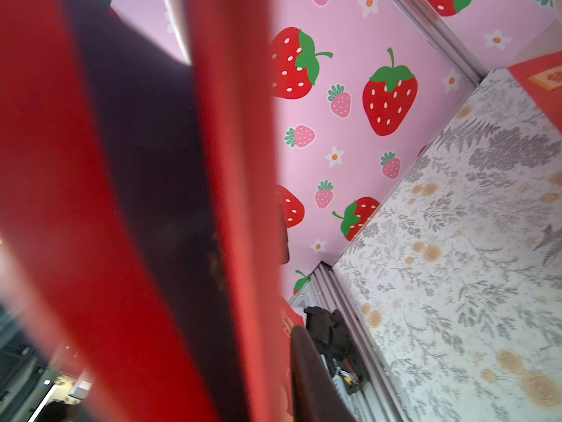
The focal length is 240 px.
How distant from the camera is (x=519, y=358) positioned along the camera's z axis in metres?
0.393

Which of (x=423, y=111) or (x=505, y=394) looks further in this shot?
(x=423, y=111)

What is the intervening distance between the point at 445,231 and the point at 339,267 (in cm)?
33.8

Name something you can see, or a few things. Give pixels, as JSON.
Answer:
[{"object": "blurred bag", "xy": [238, 183]}]

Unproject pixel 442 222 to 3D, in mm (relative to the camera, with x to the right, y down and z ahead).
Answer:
(384, 24, 605)

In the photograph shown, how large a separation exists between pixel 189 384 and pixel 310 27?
79.0 cm

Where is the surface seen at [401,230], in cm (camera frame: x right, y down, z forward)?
(33.2, 4.9, 69.2)

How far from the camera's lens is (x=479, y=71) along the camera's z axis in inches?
28.58

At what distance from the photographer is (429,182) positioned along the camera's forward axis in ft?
2.271

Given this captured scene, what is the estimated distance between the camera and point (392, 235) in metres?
0.713

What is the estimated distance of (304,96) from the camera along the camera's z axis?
2.344 ft

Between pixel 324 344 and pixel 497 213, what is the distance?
0.459 m

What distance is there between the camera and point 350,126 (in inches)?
30.10

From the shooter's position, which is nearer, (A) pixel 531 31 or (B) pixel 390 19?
(A) pixel 531 31

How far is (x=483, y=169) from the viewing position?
58.5 centimetres

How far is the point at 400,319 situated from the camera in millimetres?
570

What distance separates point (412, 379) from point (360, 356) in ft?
0.430
